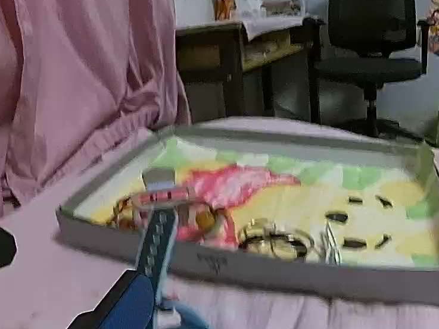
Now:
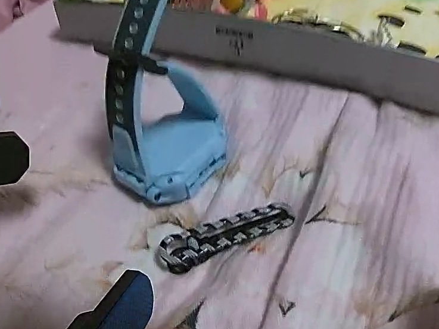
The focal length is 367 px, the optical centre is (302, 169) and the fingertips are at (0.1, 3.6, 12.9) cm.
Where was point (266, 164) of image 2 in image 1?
out of view
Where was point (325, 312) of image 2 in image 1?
out of view
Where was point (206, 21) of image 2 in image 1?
[188, 249]
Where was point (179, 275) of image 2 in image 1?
out of view
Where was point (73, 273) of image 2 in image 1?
out of view
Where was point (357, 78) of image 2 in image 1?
[309, 285]
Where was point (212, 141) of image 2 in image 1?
out of view
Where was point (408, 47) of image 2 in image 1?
[352, 244]
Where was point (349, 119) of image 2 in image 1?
[305, 323]
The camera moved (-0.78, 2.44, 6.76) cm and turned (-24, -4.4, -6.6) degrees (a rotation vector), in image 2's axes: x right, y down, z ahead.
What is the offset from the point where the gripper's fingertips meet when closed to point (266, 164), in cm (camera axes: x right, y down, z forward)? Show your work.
In image 1: out of view, so can't triangulate
Depth ≈ 16.4 cm
Right of the camera = (x − centre x) × depth ÷ focal length = (266 − 302) × 16.4 ÷ 367 = -1.6 cm
Down from the camera = (y − centre y) × depth ÷ focal length = (164 − 169) × 16.4 ÷ 367 = -0.2 cm
From the fingertips = (right, down, depth) − fingertips = (-1.6, -0.2, 16.4) − (0.1, 3.6, 12.9) = (-1.7, -3.8, 3.5) cm
Between the fingers? no
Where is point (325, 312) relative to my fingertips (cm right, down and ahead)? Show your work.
In image 1: out of view, so can't triangulate
Depth ≈ 11.8 cm
Right of the camera ≈ 0.8 cm
Down from the camera ≈ 4.9 cm
From the fingertips = (right, down, depth) − fingertips = (0.8, 4.9, 11.8) − (0.1, 3.6, 12.9) = (0.7, 1.3, -1.1) cm
Between the fingers? yes
